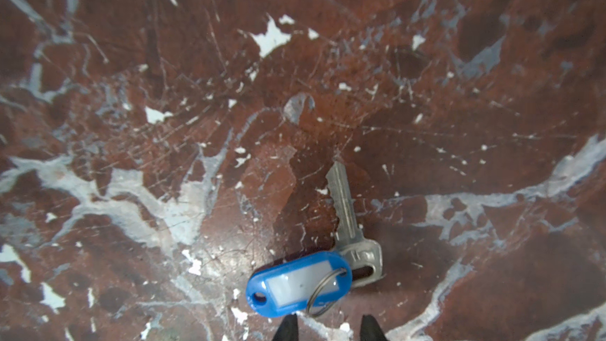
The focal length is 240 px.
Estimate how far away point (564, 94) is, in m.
0.091
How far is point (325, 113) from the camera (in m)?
0.090
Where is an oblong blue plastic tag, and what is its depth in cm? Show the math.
Position in the image: (280, 289)
Edge pixels: (291, 261), (306, 306)
Apparent size = √((306 − 291)² + (306 − 261)²) = 47 px
Physical size ≈ 2.1 cm
Depth = focal length × physical size ÷ apparent size = 240 × 2.1 ÷ 47 = 10.7 cm
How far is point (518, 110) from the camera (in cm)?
9.2
